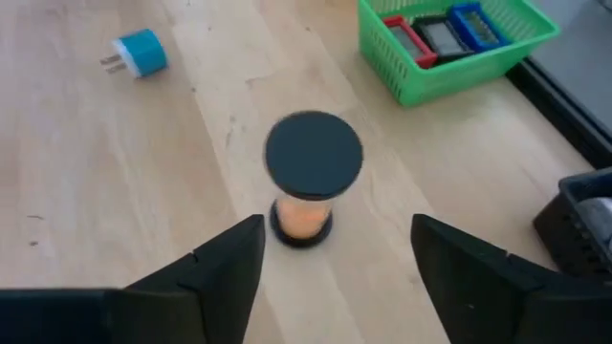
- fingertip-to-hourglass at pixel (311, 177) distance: 3.6 cm
